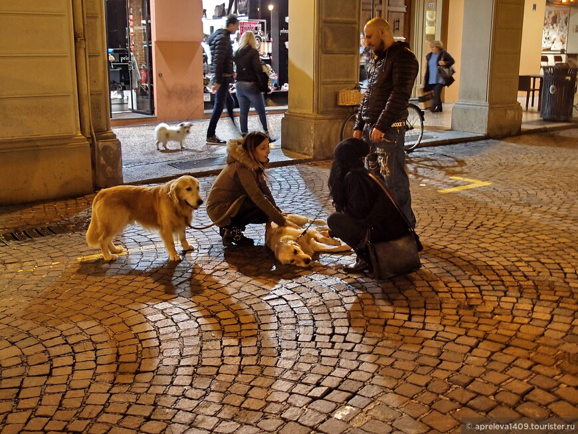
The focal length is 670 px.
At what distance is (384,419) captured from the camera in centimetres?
344

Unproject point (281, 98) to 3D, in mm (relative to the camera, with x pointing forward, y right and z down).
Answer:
(19062, -217, -3356)

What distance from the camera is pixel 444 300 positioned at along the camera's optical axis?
4.98 m

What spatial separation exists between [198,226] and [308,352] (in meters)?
3.09

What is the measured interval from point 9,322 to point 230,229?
2283 millimetres

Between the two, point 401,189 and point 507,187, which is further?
point 507,187

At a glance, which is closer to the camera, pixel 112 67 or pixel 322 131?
pixel 322 131

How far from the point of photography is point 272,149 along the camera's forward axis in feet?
37.1

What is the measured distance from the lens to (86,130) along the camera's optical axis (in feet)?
26.9

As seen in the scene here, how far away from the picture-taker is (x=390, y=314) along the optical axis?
473 centimetres

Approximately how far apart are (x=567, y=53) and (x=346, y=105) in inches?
656

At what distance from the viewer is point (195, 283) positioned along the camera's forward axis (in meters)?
5.38

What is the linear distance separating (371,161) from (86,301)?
9.78 feet

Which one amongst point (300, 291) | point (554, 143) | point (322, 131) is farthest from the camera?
point (554, 143)

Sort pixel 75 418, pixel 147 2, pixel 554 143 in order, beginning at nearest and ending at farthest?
pixel 75 418, pixel 554 143, pixel 147 2

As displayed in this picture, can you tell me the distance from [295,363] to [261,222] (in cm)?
248

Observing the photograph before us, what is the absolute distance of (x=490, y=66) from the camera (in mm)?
12648

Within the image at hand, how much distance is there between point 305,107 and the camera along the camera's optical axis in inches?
422

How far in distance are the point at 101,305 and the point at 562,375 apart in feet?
10.4

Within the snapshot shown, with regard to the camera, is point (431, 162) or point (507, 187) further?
point (431, 162)

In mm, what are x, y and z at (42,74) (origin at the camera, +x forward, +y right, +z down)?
(7656, -2805, -1620)

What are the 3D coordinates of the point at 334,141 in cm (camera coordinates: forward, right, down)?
(1073, 73, -121)

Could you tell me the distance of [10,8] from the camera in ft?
24.0
